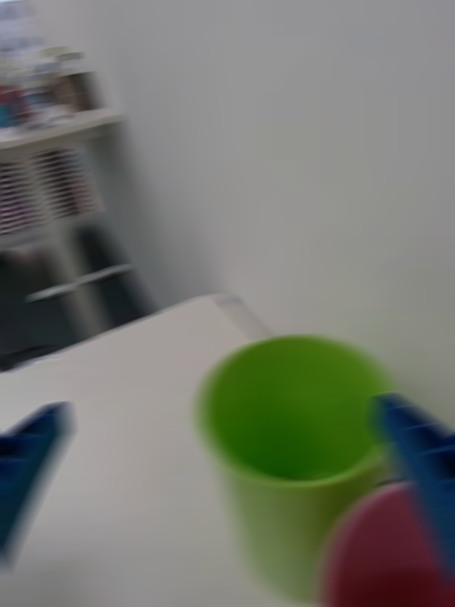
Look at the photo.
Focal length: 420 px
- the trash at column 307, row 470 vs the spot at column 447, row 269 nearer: the spot at column 447, row 269
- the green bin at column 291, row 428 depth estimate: 0.48 meters
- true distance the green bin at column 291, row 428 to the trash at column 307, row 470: 0.08 meters
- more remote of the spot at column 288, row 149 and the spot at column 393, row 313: the spot at column 288, row 149
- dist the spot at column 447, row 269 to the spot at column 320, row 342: 0.13 meters
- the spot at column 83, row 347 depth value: 0.82 meters
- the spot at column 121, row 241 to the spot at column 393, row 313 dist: 2.11 meters
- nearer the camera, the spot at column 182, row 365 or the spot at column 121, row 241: the spot at column 182, row 365
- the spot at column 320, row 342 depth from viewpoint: 0.41 meters
